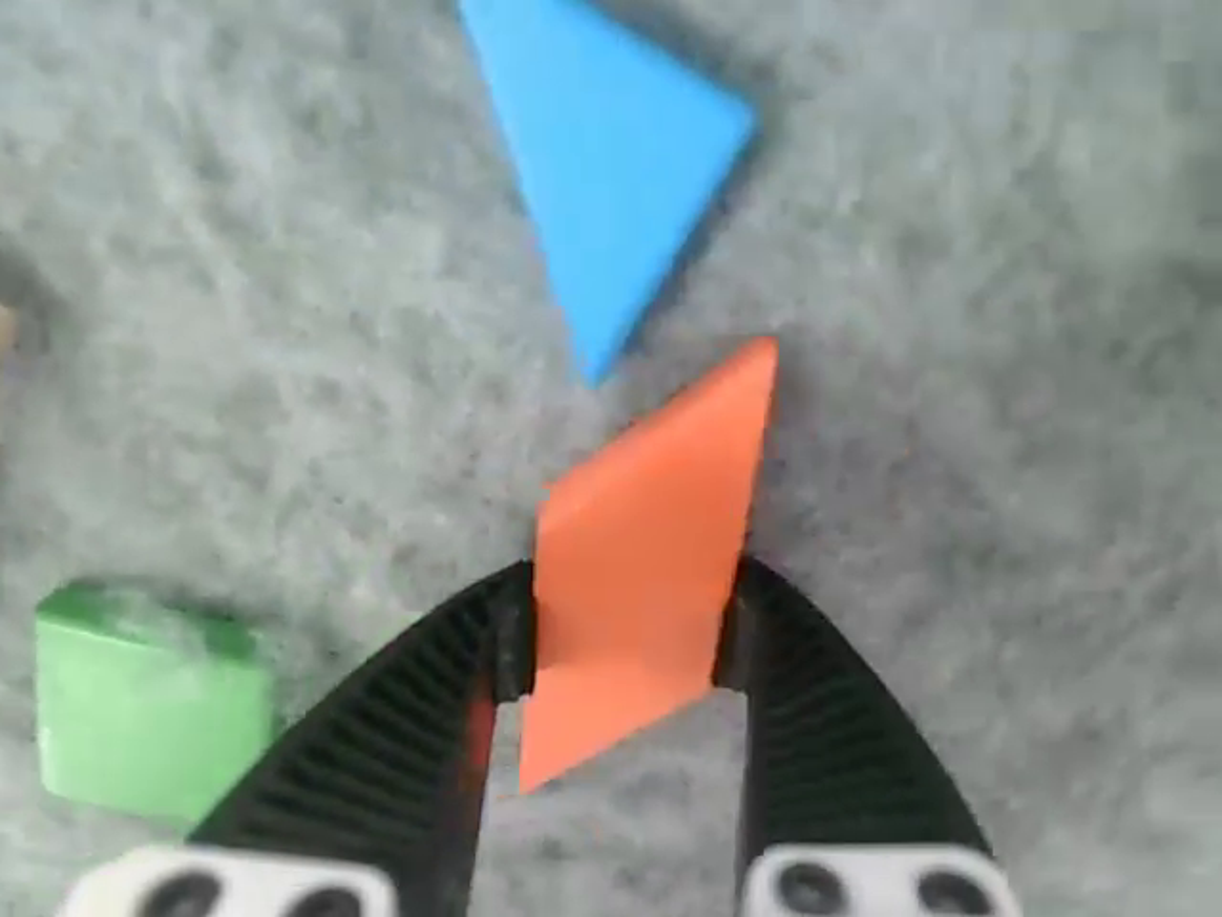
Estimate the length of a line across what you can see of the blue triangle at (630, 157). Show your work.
Physical span: about 2.3 cm
Edges: (522, 194), (754, 116)
Apparent span = sqrt((754 - 522)^2 + (194 - 116)^2) = 245 px
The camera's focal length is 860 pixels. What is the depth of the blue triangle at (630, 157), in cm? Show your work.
Distance = focal length * physical span / apparent span = 860 * 2.3 / 245 = 8.1 cm
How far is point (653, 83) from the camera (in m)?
0.079
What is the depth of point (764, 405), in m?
0.095
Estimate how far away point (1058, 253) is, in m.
0.089
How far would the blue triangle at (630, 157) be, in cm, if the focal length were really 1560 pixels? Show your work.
Distance = focal length * physical span / apparent span = 1560 * 2.3 / 245 = 14.6 cm
